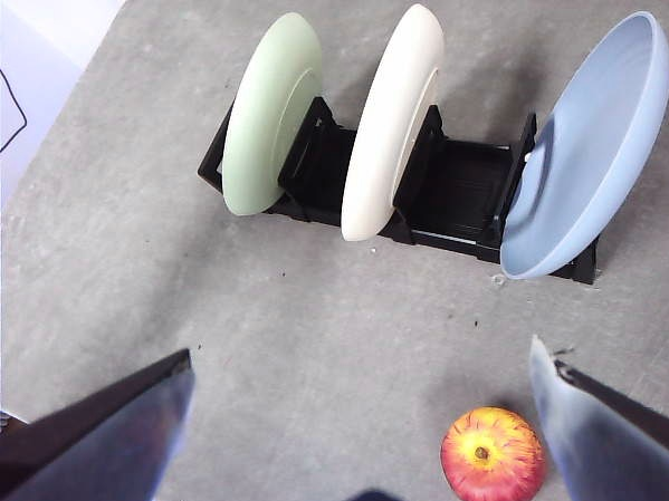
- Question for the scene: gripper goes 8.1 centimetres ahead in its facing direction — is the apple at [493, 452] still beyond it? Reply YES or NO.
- YES
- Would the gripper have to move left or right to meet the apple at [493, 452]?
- right
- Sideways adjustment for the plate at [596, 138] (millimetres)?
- right 176 millimetres
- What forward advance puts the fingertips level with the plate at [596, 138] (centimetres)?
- ~28 centimetres
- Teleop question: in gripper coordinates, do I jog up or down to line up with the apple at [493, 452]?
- down
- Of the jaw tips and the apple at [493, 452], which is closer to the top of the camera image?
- the jaw tips
